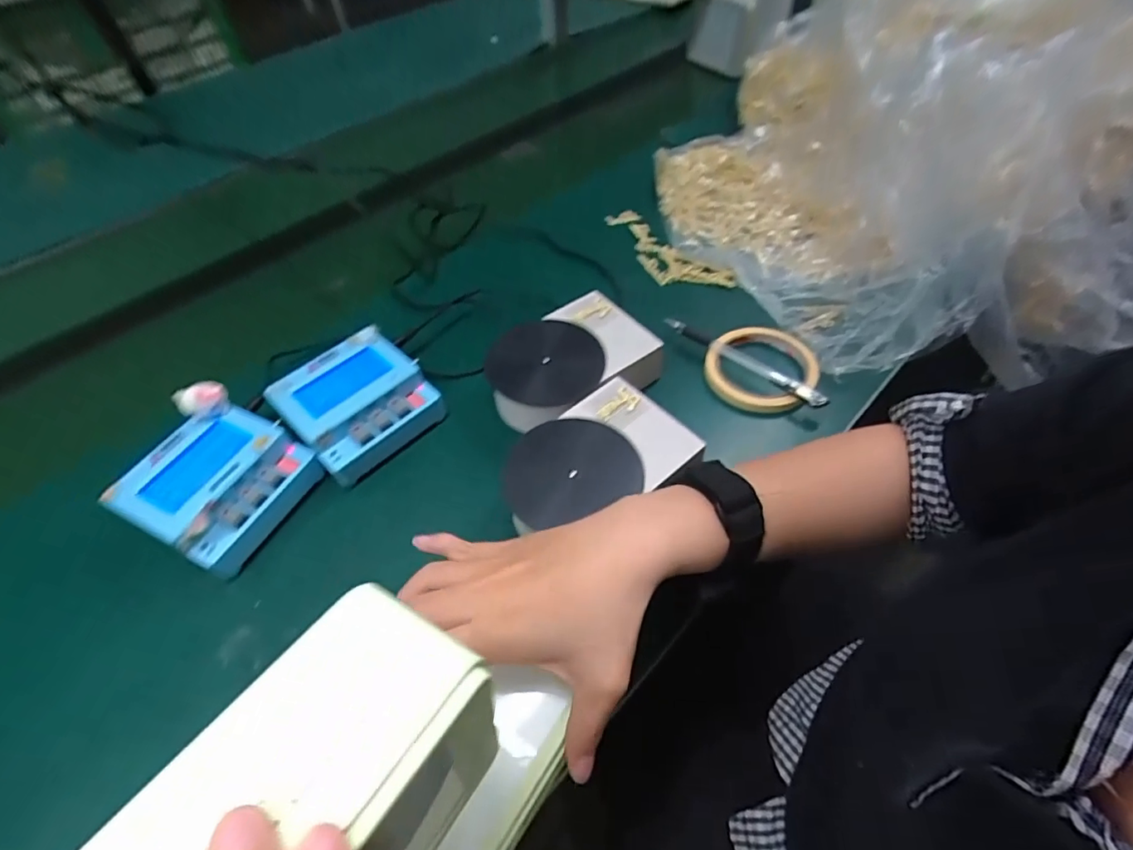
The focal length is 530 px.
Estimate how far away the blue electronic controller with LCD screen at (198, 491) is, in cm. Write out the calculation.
Edge pixels: (271, 422), (163, 543)
Physical size ≈ 12.1 cm
Size in the image = √((271 - 163)² + (543 - 422)²) = 162 px
Distance from the camera = focal length · physical size / size in the image = 530 · 12.1 / 162 = 39.6 cm
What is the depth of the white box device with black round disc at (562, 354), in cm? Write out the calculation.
Edge pixels: (494, 401), (659, 339)
Physical size ≈ 15.1 cm
Size in the image = √((659 - 494)² + (401 - 339)²) = 176 px
Distance from the camera = focal length · physical size / size in the image = 530 · 15.1 / 176 = 45.5 cm
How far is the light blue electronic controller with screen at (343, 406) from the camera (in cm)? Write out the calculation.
Edge pixels: (302, 442), (415, 360)
Physical size ≈ 11.4 cm
Size in the image = √((415 - 302)² + (442 - 360)²) = 140 px
Distance from the camera = focal length · physical size / size in the image = 530 · 11.4 / 140 = 43.2 cm
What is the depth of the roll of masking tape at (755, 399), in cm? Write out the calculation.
Edge pixels: (702, 370), (820, 370)
Physical size ≈ 10.5 cm
Size in the image = 820 - 702 = 118 px
Distance from the camera = focal length · physical size / size in the image = 530 · 10.5 / 118 = 47.2 cm
